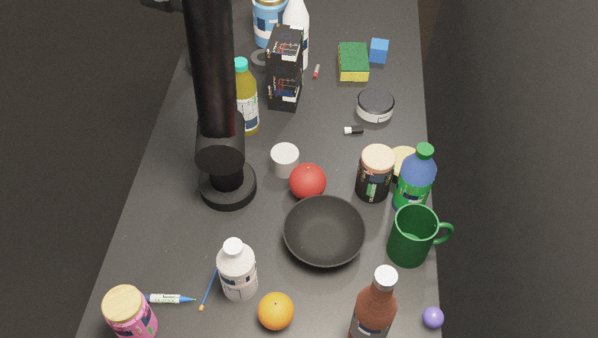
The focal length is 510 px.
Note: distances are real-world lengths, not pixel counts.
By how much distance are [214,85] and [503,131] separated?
68.1 centimetres

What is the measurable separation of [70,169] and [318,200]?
137.8 centimetres

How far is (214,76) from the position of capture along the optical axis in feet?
2.427

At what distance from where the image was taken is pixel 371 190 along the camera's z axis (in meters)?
0.963

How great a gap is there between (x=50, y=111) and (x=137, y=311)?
1.703m

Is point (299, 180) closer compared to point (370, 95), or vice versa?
point (299, 180)

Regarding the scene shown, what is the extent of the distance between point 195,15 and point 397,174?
1.713ft

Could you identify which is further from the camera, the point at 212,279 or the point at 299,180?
the point at 299,180

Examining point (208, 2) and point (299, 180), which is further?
point (299, 180)

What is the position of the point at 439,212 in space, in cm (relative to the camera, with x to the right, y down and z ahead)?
(46.2, 14.2, 165.5)

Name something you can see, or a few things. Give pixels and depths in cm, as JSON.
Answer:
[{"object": "cube", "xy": [378, 50], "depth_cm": 123.1}, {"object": "ball", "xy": [432, 317], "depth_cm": 82.7}, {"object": "bowl", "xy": [324, 230], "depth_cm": 96.0}, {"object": "sponge", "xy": [353, 61], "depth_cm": 120.7}]

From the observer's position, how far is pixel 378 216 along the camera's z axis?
3.233ft

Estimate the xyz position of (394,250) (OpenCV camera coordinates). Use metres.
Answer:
(0.169, 0.144, 0.895)

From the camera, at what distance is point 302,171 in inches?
38.01

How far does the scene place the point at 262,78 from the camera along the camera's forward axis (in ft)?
4.005

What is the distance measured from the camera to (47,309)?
1643mm

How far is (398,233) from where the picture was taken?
2.805 ft

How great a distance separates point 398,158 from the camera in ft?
3.374
